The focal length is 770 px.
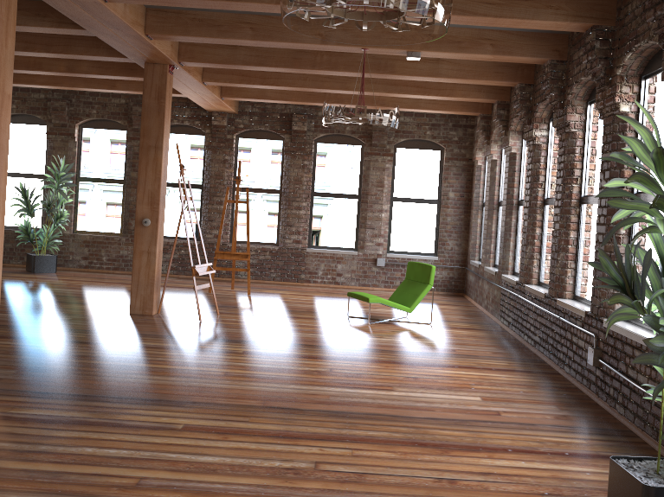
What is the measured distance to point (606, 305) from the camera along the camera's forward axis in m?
6.34

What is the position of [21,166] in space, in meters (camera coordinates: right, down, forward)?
(-5.84, -1.55, 14.51)

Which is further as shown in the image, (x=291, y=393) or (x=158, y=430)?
(x=291, y=393)

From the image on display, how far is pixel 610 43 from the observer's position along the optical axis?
20.6 feet

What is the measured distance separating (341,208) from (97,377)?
28.3ft

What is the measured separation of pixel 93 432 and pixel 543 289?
559 centimetres

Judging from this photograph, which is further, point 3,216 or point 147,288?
point 147,288

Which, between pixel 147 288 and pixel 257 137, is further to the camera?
pixel 257 137

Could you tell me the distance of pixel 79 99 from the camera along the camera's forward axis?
14189 mm

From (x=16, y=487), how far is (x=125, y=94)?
37.2ft

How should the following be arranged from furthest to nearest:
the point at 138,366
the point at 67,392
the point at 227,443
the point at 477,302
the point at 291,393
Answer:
the point at 477,302, the point at 138,366, the point at 291,393, the point at 67,392, the point at 227,443

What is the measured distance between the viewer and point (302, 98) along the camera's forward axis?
12203mm

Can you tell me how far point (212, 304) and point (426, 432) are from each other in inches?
242

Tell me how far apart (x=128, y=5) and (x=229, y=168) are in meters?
7.03

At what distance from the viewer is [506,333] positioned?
9.82m

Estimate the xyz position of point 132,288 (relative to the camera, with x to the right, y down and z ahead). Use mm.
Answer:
(-2434, 484, 9469)

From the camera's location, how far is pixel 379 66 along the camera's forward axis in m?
9.24

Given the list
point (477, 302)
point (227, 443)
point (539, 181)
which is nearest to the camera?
point (227, 443)

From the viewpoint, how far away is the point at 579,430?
5426 mm

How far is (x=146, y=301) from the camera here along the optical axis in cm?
948

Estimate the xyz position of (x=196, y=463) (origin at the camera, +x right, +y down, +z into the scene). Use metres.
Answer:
(-0.75, 1.18, 4.28)

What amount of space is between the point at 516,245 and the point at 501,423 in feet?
17.9

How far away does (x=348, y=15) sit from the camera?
373 cm
